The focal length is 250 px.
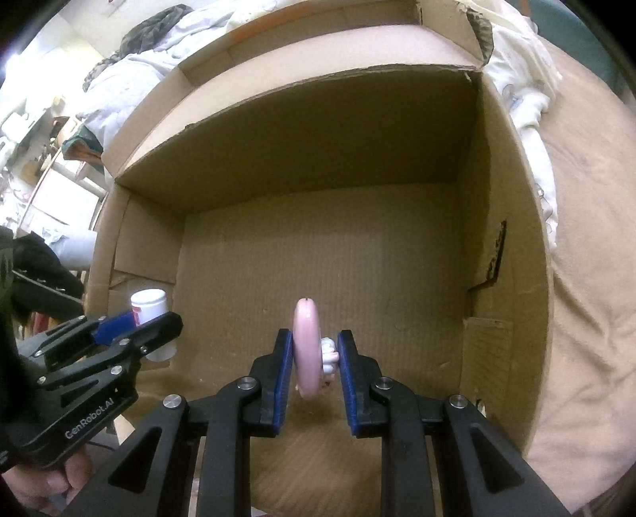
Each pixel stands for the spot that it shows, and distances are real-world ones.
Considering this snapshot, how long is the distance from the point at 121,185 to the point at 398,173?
9.40 inches

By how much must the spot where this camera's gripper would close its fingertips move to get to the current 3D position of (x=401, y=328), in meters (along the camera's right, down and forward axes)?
(0.054, -0.002, 0.022)

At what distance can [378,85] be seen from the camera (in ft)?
0.263

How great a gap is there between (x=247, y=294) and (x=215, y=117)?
139mm

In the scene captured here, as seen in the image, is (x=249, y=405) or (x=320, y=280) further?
(x=320, y=280)

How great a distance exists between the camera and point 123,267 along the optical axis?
0.576 feet

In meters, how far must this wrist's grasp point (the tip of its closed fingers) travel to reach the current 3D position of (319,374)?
0.029

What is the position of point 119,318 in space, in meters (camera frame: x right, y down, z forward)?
(-0.139, 0.030, 0.129)

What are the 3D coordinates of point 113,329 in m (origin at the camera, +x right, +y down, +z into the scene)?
(-0.141, 0.037, 0.123)

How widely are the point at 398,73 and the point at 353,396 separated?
4.94 inches

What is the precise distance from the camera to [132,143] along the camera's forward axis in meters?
0.169

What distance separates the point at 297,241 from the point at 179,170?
0.111 m

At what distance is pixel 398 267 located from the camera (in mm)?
160

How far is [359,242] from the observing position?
17.3 centimetres

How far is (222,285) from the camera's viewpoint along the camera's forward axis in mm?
211

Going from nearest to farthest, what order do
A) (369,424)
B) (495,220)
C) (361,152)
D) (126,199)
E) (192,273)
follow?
(369,424)
(495,220)
(361,152)
(126,199)
(192,273)

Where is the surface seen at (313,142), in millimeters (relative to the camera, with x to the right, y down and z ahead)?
(-2, -78, 128)

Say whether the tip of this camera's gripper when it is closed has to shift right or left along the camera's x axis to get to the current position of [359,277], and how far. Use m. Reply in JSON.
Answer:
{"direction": "right", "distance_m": 0.029}

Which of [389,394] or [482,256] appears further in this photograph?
[482,256]

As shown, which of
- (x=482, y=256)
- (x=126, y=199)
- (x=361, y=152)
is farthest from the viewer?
(x=126, y=199)

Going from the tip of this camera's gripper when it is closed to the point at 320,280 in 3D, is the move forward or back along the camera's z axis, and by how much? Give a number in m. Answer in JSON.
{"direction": "forward", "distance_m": 0.049}

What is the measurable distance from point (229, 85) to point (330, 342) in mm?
185

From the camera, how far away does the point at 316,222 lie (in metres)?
0.188

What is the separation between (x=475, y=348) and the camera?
110mm

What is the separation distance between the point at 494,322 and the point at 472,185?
7.6cm

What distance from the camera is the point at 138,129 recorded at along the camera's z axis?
0.561 ft
